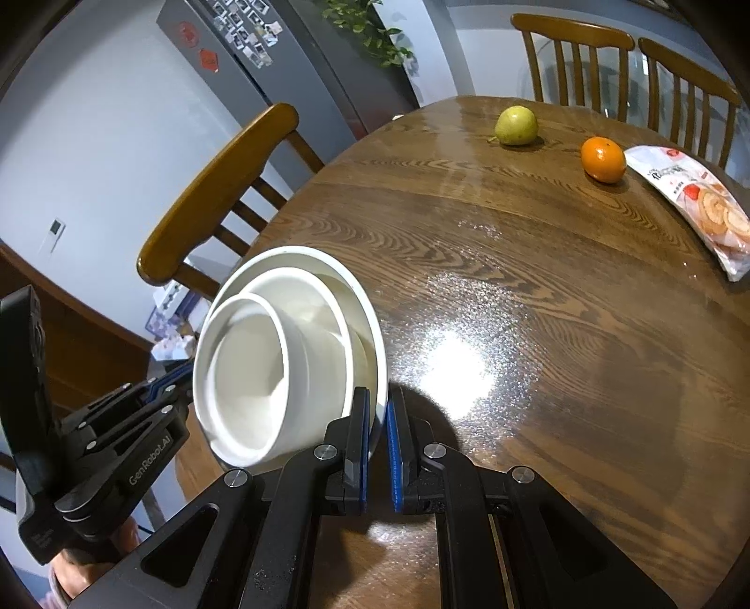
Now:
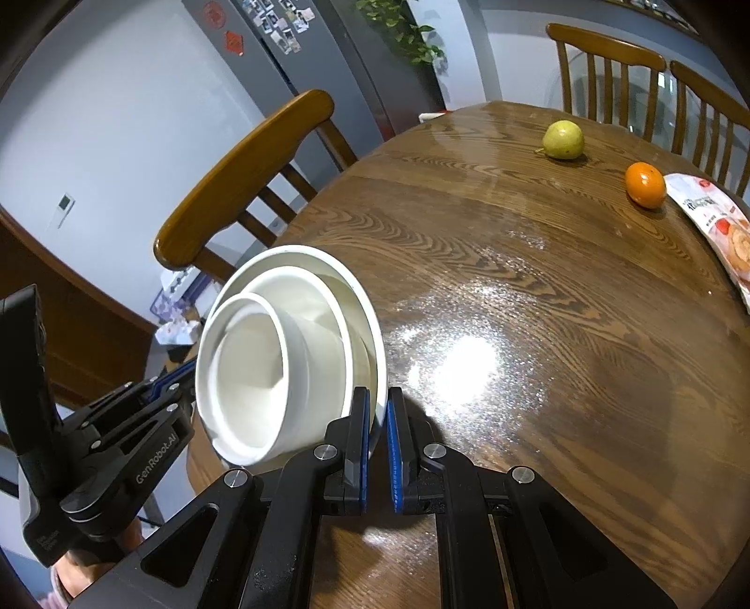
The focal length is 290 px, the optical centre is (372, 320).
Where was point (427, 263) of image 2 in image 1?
[378, 260]
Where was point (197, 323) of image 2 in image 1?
[191, 338]
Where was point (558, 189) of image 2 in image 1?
[512, 174]
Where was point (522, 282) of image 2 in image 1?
[469, 269]
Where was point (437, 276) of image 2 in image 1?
[387, 271]
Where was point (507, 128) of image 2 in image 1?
[465, 121]
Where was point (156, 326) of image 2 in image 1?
[152, 343]
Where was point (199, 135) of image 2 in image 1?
[181, 152]
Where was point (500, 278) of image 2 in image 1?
[448, 266]
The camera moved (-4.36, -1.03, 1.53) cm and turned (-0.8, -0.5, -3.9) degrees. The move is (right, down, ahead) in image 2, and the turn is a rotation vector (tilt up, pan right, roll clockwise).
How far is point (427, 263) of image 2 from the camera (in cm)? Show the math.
Same point in image 1: (378, 260)
Lens distortion: small
Corrected for the turn = (378, 260) rotated by (0.8, 0.5, 3.9) degrees = (385, 256)
Disparity in x = 385 - 427 = -42 px
Pixels from centre = 385 - 372 = 13 px
Depth = (focal length * move right - pixels from centre * move ahead) / disparity = (290 * (-4.36) - 13 * 1.53) / (-42) = (-1264.4 - 19.89) / (-42) = -1284.29 / (-42) = 30.6 cm
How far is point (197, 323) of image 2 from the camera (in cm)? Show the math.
Same point in image 1: (191, 338)
Lens distortion: too large to triangulate
Depth ≈ 136.0 cm
